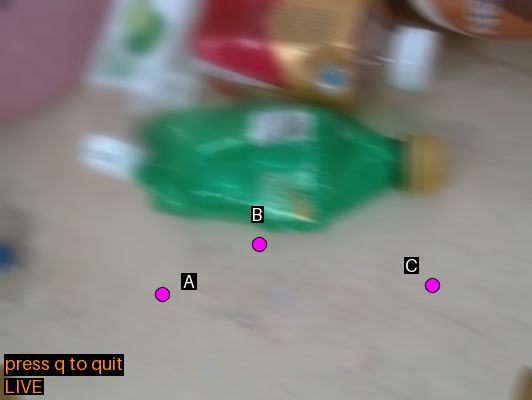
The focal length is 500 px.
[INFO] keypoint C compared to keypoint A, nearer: keypoint C
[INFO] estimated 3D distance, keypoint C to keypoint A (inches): 6.1
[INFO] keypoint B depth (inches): 11.4
